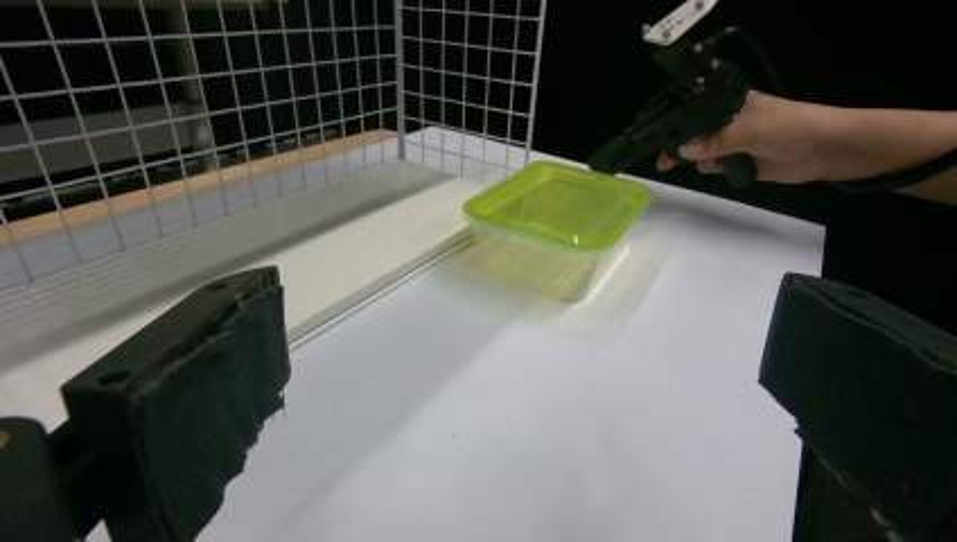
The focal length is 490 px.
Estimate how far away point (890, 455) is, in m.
0.07
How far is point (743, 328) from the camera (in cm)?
32.7
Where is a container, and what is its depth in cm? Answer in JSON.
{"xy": [558, 211], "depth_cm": 40.6}
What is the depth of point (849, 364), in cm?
7.3
